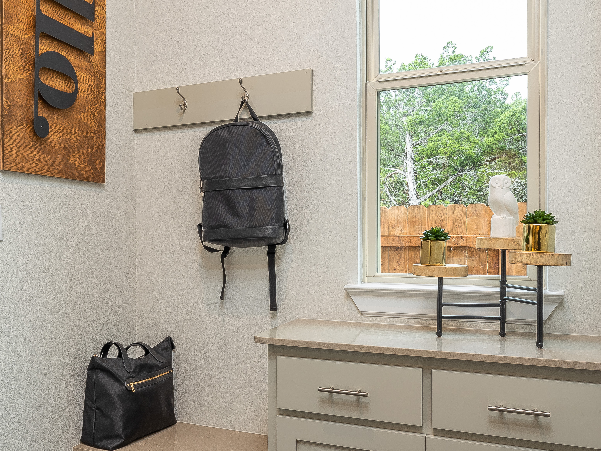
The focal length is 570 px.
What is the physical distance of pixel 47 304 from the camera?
183 cm

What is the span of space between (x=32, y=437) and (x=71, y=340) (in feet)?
1.19

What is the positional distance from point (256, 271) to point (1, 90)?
3.67ft

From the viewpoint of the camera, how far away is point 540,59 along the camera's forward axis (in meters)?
2.07

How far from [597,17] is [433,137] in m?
0.58

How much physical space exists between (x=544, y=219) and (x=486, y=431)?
0.65m

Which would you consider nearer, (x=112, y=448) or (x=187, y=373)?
(x=112, y=448)

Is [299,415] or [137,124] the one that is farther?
[137,124]

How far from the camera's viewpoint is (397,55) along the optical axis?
2.24 m

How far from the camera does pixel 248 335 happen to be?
2248 mm

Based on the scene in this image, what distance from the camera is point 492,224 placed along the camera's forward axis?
1.89m

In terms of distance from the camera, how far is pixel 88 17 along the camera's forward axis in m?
2.09

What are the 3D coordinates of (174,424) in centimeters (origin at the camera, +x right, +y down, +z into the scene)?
(-52, 82, 225)

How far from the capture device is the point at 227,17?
7.61 ft

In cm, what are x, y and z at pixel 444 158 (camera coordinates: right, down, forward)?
(50, -24, 217)

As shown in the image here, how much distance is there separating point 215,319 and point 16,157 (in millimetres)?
1001

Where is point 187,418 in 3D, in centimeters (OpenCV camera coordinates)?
(-47, 80, 229)

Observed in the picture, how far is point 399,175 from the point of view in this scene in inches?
87.1

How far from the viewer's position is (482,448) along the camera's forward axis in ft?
5.08

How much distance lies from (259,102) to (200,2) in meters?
0.52

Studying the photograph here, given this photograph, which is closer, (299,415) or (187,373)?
(299,415)
